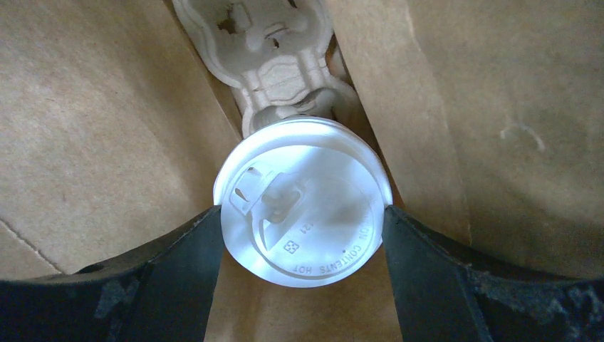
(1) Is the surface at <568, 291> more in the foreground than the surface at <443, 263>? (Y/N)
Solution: Y
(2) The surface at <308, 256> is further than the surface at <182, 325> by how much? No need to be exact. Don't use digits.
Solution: six centimetres
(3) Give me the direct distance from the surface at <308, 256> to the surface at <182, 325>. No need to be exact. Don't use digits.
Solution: seven centimetres
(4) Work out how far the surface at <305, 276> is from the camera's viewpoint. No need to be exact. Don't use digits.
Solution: fifteen centimetres
